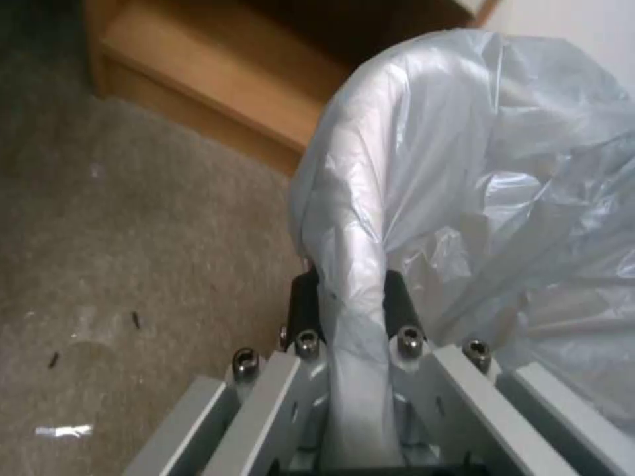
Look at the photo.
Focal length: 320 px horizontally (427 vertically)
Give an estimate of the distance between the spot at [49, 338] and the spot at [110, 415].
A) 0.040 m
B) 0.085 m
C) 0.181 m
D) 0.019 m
B)
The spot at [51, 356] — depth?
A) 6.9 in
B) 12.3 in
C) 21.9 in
B)
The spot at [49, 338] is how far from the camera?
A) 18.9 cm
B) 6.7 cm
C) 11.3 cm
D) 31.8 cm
D)
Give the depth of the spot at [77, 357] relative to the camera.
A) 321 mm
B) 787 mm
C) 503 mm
A)
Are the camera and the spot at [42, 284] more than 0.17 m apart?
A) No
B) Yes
B)
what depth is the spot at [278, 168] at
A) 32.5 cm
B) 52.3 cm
B)
